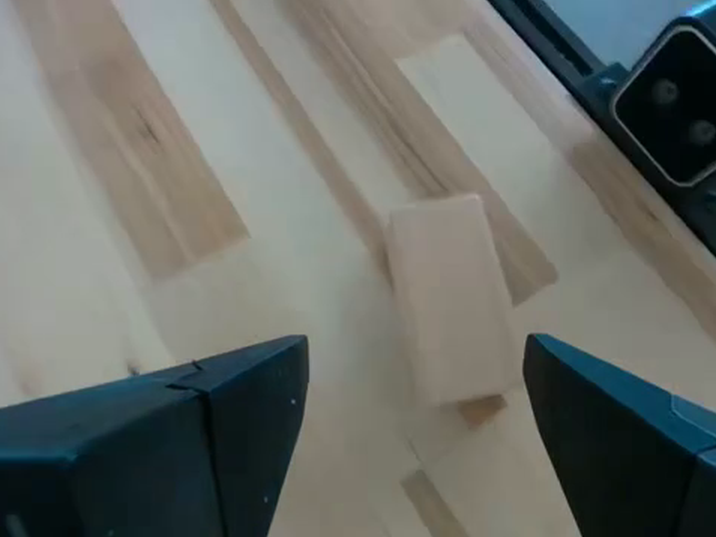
What's nearer the camera in this picture, pixel (362, 183) or the pale tan wood block @ (451, 321)?
=> pale tan wood block @ (451, 321)
Is pixel (607, 239) or is pixel (698, 45) the farther one from the camera?
=> pixel (607, 239)
what's the real distance the pale tan wood block @ (451, 321) to pixel (440, 180)
Answer in m. Roughly is fine. Digits only.
=> 0.07
What depth would a depth sensor at the camera report for pixel (581, 239)? Answer in m. Roughly is fine. Digits only.
=> 0.18
Distance of pixel (440, 180) from the lens? Answer in m. Roughly is fine. Digits only.
=> 0.18
depth from camera for pixel (367, 354)
Answer in m. Roughly is fine. Digits only.
=> 0.16
Please give distance of pixel (607, 239) from pixel (362, 183). Answer in m. Roughly is fine. Digits only.
=> 0.09
What distance separates pixel (679, 285) from the camera? Answer in m. Roughly is fine. Digits only.
=> 0.17
